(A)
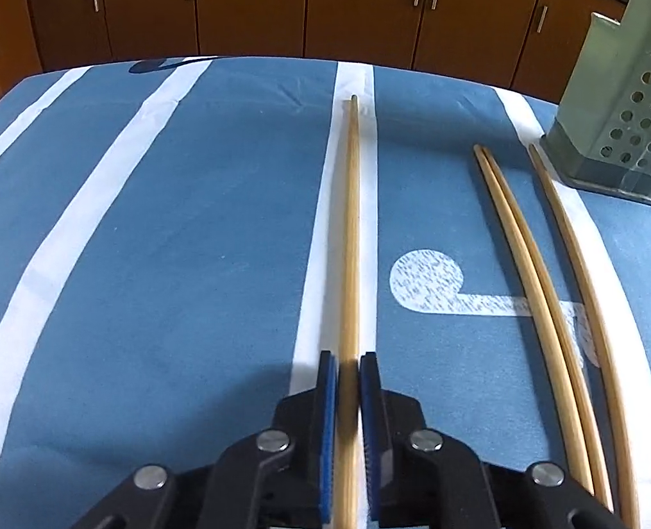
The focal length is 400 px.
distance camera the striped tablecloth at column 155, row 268 about 15.1 cm
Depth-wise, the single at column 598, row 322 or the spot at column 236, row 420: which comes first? the spot at column 236, row 420
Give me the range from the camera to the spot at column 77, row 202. about 17.4 cm
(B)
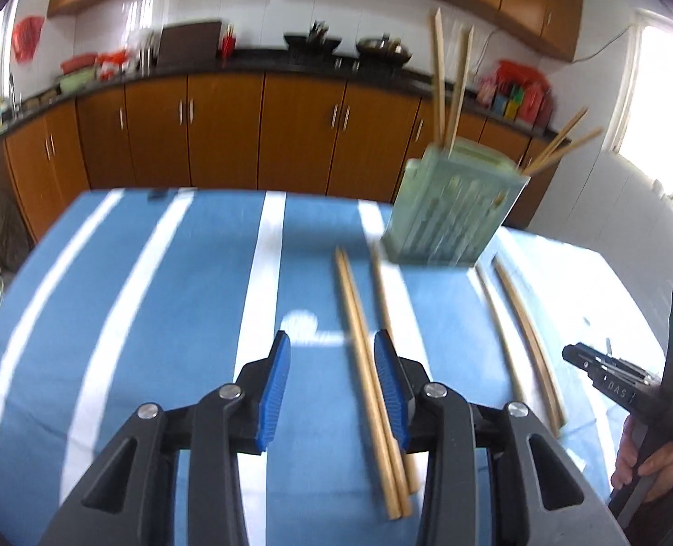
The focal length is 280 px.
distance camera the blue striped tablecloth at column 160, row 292 about 22.7 cm
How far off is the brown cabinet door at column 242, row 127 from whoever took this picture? about 116.1 cm
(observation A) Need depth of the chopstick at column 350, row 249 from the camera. about 16.2 cm
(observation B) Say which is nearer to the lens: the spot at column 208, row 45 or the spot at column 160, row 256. the spot at column 160, row 256
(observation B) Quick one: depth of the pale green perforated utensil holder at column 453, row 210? about 26.6 cm
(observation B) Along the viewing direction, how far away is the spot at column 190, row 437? about 6.1 cm
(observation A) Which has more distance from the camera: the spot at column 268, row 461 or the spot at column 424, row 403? the spot at column 424, row 403
